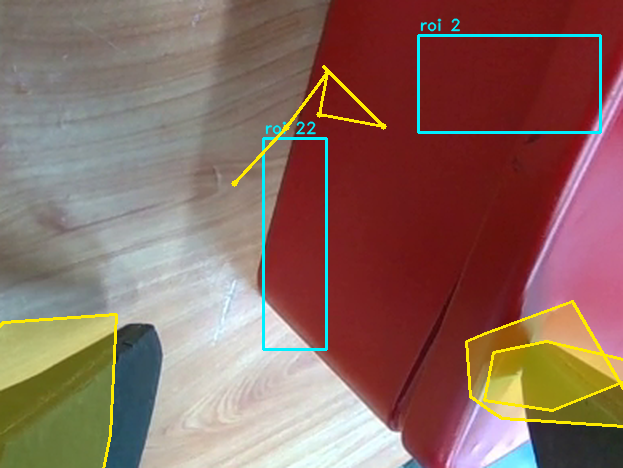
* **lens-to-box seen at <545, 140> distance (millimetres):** 108
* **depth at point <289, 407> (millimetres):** 255
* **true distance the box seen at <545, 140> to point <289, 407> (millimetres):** 173
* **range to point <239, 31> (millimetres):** 133
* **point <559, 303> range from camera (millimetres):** 136
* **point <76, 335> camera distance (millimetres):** 154
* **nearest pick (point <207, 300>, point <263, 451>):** point <207, 300>
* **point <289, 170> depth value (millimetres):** 166
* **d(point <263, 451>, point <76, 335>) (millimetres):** 130
